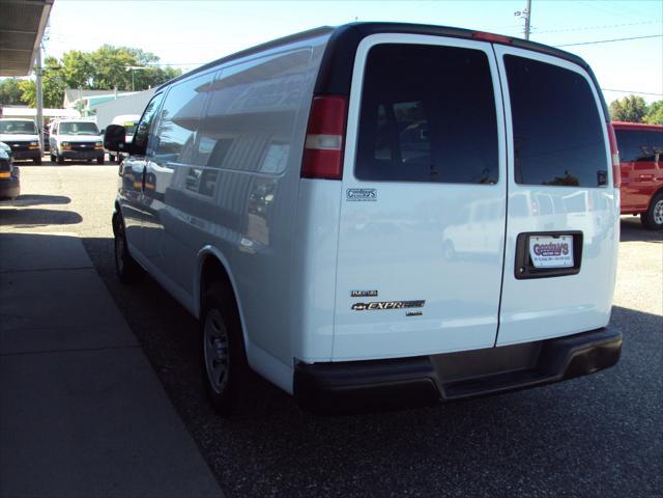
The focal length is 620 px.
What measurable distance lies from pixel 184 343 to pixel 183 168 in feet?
4.92

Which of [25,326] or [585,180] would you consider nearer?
[585,180]

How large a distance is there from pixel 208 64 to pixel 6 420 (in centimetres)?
261

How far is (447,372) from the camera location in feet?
9.64

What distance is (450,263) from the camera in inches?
112

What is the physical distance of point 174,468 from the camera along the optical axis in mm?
3092

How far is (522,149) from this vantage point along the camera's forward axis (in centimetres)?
304

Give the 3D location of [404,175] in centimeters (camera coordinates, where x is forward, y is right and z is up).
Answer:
(274, 32, 32)

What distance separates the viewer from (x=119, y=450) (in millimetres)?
3244

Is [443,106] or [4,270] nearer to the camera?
[443,106]

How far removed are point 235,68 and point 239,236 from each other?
45.6 inches

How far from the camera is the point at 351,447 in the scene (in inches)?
133

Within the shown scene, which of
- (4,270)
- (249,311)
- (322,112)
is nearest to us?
(322,112)

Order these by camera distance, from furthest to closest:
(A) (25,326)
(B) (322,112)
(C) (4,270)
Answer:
(C) (4,270) > (A) (25,326) > (B) (322,112)

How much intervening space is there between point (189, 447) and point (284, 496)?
70 centimetres

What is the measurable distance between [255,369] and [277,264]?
2.11ft

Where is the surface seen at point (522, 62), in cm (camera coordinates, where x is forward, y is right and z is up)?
(313, 97, 94)

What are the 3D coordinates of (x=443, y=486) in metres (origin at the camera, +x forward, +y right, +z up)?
(3.01, 0.55, -1.16)

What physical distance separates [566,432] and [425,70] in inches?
89.5

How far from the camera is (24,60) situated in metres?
19.4

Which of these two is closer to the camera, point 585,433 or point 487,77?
point 487,77

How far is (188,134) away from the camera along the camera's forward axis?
435 centimetres

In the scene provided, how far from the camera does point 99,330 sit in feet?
17.0
